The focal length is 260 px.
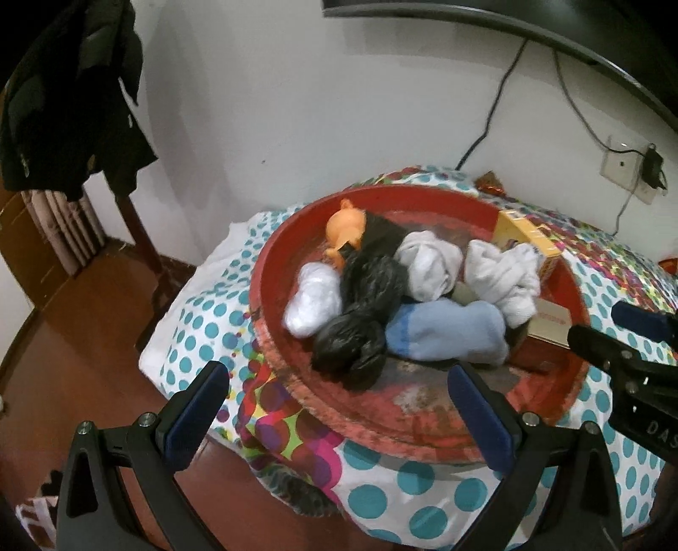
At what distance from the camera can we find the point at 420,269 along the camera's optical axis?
7.50 inches

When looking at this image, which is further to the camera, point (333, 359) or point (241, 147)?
point (241, 147)

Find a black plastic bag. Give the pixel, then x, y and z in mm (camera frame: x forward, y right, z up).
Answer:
(360,305), at (188, 17, -13)

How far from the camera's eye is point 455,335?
16.5 cm

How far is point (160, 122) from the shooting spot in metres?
0.585

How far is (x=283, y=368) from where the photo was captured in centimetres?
14.9

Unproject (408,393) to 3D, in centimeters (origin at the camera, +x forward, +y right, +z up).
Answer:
(17.1, 5.0, -7.5)

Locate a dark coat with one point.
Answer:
(72,98)

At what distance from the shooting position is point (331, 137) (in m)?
0.472

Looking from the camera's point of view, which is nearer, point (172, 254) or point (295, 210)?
point (295, 210)

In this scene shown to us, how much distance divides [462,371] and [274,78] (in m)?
0.600

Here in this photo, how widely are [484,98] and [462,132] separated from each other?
0.082 metres

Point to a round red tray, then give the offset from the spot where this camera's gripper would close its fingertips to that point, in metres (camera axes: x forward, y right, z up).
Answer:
[407, 428], offset (0.021, 0.047, -0.059)

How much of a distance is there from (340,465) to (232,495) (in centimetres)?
70.8

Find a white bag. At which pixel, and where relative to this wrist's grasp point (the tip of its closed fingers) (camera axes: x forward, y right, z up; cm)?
(314, 301), offset (5.8, -1.7, 2.5)

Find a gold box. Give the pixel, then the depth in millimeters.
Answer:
(551, 322), 148 millimeters

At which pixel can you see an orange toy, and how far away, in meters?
(345, 233), 0.236 meters

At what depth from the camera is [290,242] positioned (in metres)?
0.269

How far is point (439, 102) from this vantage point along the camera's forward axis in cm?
34.1

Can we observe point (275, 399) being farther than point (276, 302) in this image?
No

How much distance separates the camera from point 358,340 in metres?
0.167

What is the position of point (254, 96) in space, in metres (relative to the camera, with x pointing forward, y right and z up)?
(0.452, -0.190, 0.434)

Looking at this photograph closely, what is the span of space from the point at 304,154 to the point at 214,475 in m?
0.919
